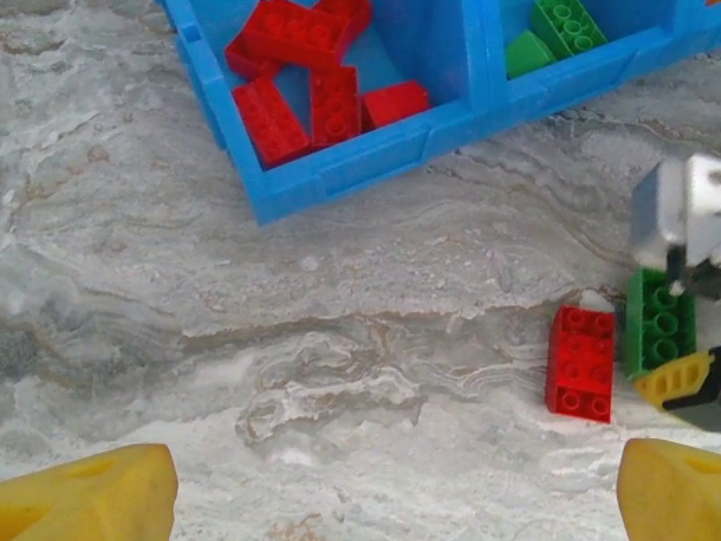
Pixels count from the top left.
The horizontal direction the red lego at [581, 337] must move in the image to reach the blue tray at [445, 18] is left.
Relative to the blue tray at [445, 18], the green brick at [662, 319] is on the right in the image.
Toward the red lego at [581, 337], the blue tray at [445, 18] must move in the image in this vertical direction: down.
